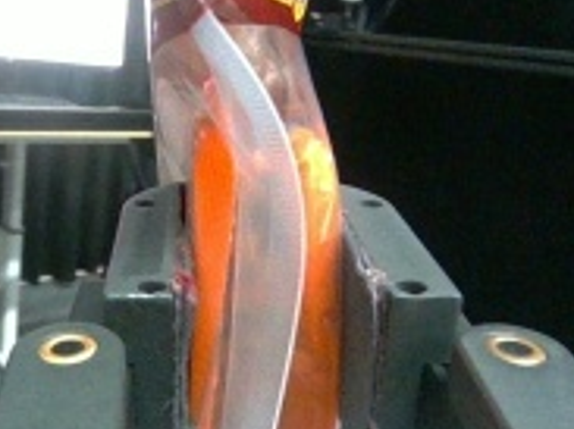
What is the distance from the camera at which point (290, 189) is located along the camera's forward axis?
7.6 cm

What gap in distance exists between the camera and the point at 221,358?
3.17 inches

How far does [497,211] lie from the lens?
52.75 inches

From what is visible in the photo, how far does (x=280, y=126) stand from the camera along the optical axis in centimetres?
7.7

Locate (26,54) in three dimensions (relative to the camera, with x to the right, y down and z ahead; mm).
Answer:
(-641, -396, 1612)

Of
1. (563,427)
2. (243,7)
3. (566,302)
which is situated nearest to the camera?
(563,427)

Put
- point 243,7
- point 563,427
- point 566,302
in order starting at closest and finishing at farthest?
point 563,427 → point 243,7 → point 566,302

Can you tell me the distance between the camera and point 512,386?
66 mm

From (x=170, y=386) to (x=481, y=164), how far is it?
134.3 centimetres

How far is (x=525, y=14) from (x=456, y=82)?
0.592ft

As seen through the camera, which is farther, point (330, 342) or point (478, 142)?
point (478, 142)

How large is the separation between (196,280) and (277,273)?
0.01m

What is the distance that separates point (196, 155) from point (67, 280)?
2.59 m

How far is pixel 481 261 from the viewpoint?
4.461 ft

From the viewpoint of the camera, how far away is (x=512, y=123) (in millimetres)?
1325

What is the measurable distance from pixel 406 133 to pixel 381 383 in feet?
4.62

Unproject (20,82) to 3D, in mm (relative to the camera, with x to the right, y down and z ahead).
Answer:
(-716, -356, 1756)

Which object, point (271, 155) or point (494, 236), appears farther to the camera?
point (494, 236)

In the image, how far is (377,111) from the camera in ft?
4.90

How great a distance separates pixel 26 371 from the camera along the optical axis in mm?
63

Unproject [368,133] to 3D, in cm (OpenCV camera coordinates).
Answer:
(16.9, -17.5, 150.7)

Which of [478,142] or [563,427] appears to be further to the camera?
[478,142]

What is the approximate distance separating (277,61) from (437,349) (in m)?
0.04
